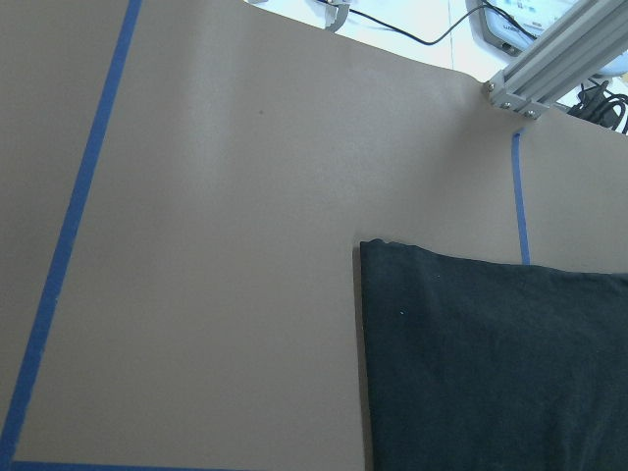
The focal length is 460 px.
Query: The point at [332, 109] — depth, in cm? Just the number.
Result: 46
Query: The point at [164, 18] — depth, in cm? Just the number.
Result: 43
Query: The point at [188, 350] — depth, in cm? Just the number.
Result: 33
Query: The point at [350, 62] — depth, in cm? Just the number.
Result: 50
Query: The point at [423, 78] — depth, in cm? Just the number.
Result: 53
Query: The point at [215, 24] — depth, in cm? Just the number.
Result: 45
